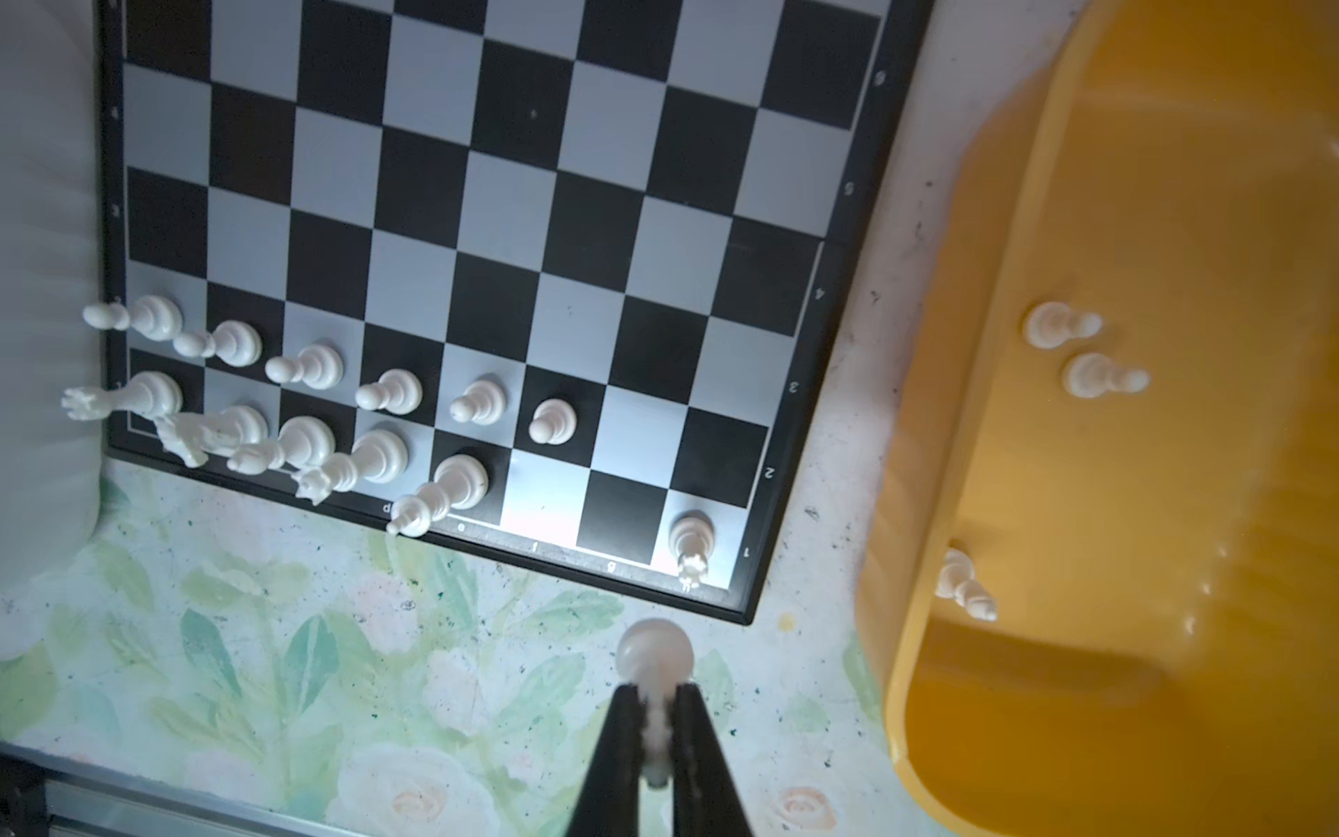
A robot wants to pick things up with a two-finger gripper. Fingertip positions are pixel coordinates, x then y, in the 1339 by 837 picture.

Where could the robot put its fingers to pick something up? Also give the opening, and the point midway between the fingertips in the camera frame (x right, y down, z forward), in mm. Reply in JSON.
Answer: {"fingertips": [[549, 340], [564, 493]], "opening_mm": 55, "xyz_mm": [-38, -8, 178]}

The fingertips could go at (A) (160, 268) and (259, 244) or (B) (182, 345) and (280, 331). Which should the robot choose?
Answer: B

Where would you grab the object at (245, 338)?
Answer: [[200, 331], [261, 353]]

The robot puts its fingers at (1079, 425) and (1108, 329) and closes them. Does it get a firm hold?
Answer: Yes

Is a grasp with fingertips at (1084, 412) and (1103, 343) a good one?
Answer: Yes

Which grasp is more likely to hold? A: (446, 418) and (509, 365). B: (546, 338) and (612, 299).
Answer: A

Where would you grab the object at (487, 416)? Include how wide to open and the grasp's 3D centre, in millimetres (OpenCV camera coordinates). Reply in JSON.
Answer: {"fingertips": [[450, 419], [520, 380]], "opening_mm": 31, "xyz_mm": [-64, -14, 176]}

